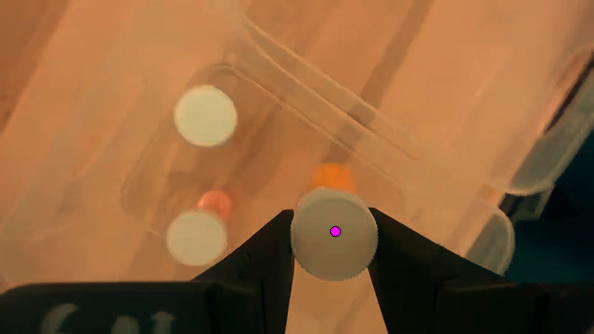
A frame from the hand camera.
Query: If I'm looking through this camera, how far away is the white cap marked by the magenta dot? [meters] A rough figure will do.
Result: Approx. 0.09 meters
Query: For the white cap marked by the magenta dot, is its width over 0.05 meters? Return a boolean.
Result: False
